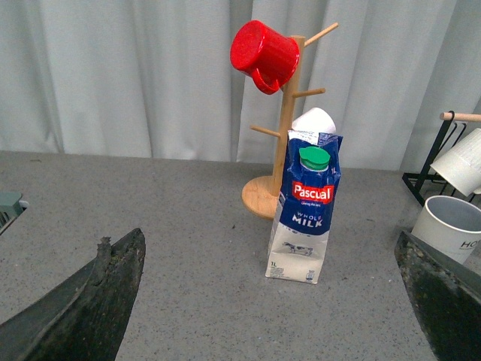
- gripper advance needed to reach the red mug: 330 mm
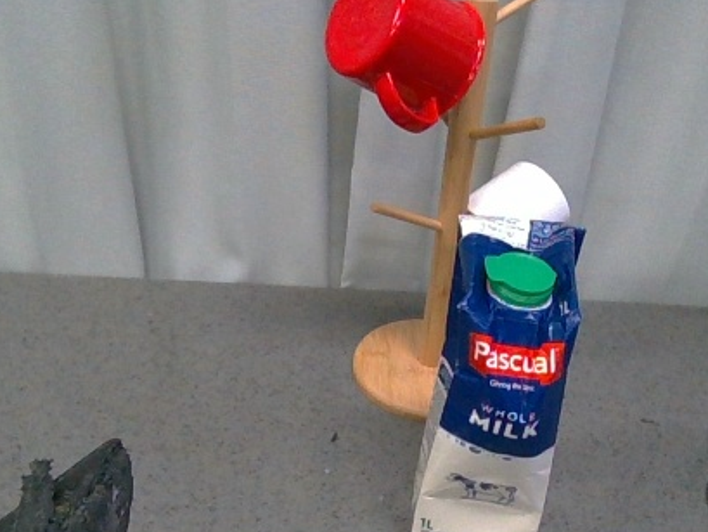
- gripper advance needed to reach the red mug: 327 mm
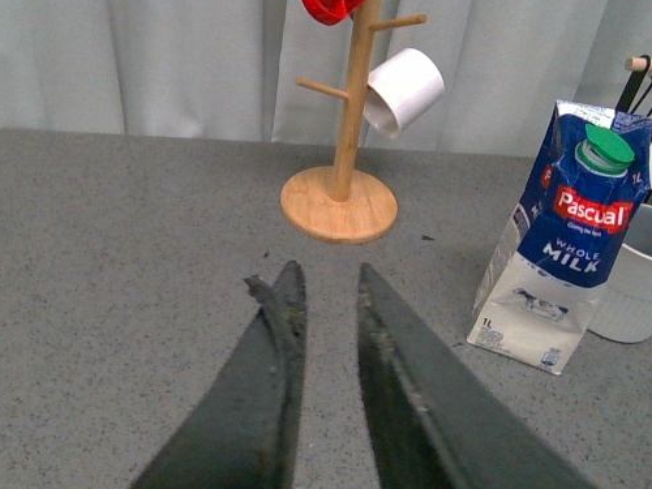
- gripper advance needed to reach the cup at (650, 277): 235 mm
